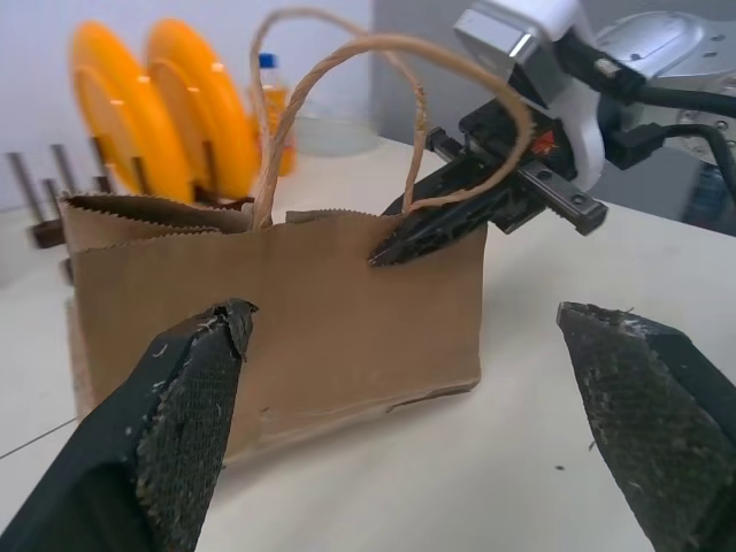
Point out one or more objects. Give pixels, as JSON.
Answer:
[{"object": "bag", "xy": [288, 312]}]

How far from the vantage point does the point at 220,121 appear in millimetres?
412

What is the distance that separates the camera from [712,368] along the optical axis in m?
0.07

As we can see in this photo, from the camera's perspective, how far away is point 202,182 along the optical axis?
1.438 ft

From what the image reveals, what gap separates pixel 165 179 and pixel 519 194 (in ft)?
1.03

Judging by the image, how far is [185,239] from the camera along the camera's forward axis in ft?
0.52

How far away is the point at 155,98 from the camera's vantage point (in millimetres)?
365

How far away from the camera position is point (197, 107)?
0.41 m

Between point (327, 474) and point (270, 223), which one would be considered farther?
point (327, 474)

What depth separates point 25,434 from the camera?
26.7 cm

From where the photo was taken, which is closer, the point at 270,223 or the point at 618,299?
the point at 270,223

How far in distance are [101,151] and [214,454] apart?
43.9 cm

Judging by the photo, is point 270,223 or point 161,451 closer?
point 161,451

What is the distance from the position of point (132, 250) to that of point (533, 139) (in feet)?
0.56

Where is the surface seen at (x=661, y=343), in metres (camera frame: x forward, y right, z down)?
(0.072, 0.047, 0.010)

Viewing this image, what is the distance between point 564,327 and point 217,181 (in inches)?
16.11

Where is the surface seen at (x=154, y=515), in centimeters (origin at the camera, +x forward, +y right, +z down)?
(6.0, -2.9, 3.2)

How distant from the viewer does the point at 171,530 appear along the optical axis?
6.4cm
